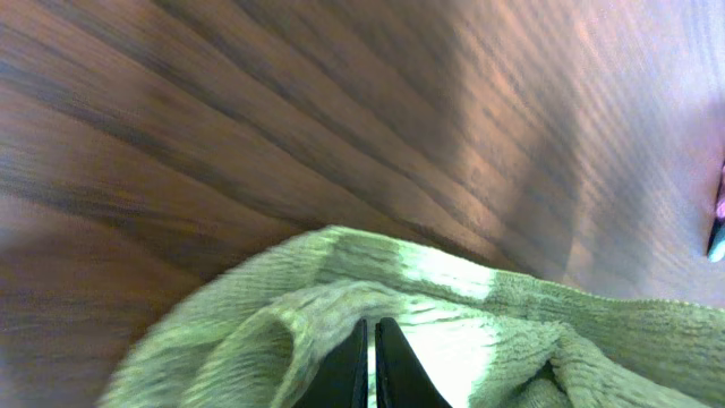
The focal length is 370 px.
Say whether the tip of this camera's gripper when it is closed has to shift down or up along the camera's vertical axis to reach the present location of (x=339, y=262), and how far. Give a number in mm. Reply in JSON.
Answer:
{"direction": "up", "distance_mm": 20}

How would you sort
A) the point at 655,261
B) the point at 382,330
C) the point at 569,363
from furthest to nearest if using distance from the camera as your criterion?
the point at 655,261
the point at 569,363
the point at 382,330

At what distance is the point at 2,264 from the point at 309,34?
70 millimetres

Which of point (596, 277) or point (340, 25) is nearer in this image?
point (340, 25)

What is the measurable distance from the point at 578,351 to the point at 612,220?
0.106 m

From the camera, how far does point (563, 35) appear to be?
0.454 feet

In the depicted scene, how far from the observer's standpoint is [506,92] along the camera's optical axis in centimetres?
12.7

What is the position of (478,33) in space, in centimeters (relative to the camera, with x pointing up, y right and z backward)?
(5.2, 3.4, -11.2)

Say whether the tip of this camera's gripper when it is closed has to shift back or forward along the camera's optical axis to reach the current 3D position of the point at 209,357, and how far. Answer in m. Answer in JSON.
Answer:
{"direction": "back", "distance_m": 0.017}

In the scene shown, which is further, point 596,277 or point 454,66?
point 596,277

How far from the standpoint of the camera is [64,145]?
6.1cm

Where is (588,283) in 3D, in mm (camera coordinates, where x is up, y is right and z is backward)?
(-46, 131, -215)

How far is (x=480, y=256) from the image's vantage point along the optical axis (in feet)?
0.464

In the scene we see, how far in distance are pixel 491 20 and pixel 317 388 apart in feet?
0.369

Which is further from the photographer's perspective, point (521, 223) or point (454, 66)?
point (521, 223)

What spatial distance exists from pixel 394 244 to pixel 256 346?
0.042m

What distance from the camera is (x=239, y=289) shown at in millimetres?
77

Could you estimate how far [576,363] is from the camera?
5.35 inches

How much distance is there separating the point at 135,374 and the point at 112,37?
0.063 metres

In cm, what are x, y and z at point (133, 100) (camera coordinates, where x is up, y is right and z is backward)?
(1.9, -4.1, -6.5)

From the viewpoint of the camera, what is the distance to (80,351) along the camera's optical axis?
0.069 meters

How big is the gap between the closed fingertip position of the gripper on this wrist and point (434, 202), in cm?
4.8

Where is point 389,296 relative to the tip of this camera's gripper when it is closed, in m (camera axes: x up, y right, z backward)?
(0.009, 0.007, -0.004)

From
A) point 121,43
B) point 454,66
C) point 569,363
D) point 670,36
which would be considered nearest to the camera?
point 121,43

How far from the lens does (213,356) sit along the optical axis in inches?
3.06

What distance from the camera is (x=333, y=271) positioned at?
9.0cm
